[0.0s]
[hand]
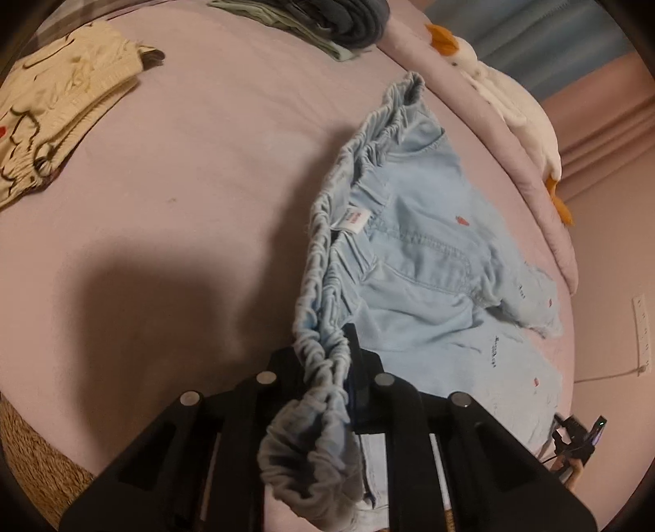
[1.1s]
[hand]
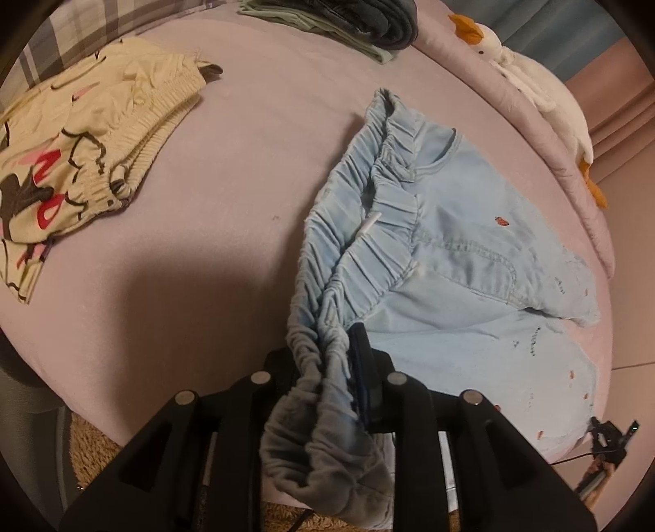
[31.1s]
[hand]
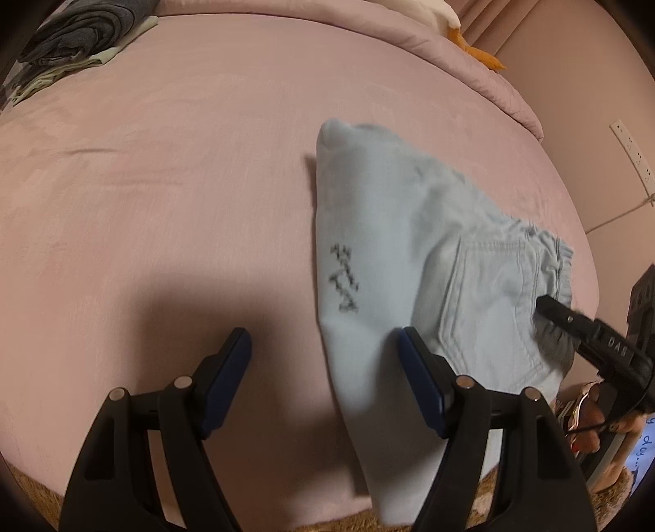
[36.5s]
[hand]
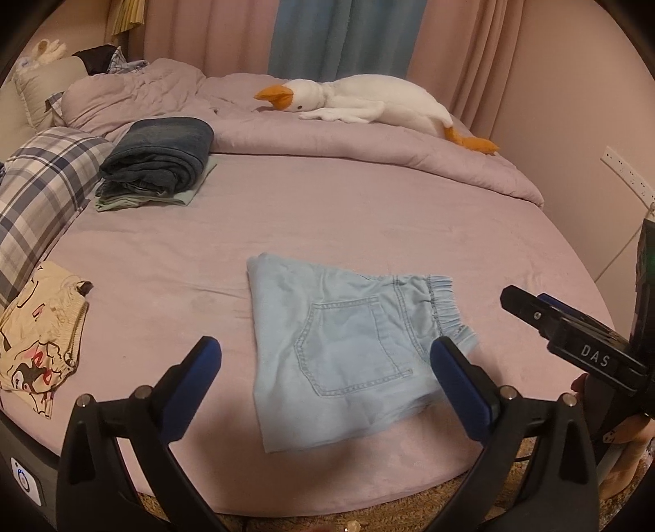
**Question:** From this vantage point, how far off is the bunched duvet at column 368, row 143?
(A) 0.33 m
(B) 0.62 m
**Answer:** (B) 0.62 m

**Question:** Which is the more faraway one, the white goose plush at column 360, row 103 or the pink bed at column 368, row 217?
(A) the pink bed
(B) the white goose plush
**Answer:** (B) the white goose plush

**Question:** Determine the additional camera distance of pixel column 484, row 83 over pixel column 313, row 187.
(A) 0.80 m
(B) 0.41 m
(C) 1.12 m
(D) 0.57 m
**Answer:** (D) 0.57 m

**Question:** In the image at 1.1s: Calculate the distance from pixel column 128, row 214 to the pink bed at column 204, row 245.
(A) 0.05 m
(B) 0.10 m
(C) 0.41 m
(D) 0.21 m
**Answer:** (A) 0.05 m

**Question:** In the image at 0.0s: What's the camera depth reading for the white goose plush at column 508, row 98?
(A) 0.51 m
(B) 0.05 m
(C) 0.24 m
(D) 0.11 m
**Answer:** (A) 0.51 m

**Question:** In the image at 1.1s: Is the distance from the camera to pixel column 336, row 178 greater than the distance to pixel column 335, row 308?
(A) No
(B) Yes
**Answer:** (B) Yes

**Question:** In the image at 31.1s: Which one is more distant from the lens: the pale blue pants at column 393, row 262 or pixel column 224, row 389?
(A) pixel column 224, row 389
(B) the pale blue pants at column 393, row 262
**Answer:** (B) the pale blue pants at column 393, row 262

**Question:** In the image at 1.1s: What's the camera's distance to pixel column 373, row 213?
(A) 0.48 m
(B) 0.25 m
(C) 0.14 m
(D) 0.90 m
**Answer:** (C) 0.14 m

